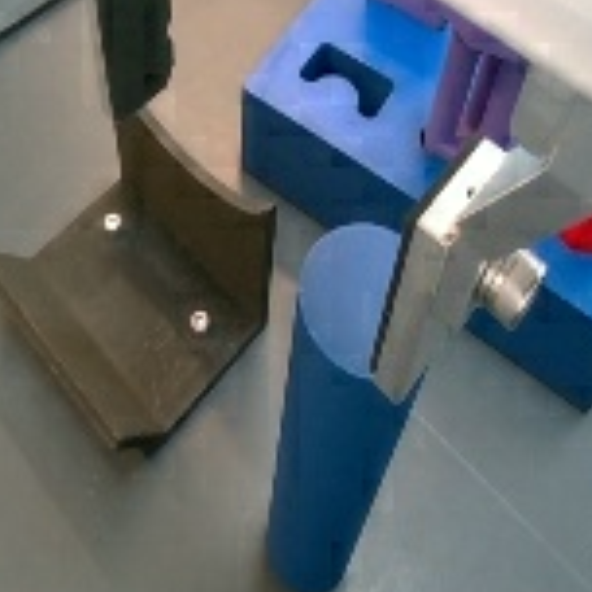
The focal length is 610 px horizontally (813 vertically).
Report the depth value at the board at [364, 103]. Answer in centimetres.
About 39.0 centimetres.

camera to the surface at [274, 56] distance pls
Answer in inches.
About 14.7 inches.

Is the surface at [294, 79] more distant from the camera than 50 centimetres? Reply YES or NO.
NO.

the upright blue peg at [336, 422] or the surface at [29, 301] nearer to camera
The upright blue peg at [336, 422].

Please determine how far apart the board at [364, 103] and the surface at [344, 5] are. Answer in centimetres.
About 5.2 centimetres.

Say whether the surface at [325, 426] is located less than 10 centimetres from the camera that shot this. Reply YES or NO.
NO.

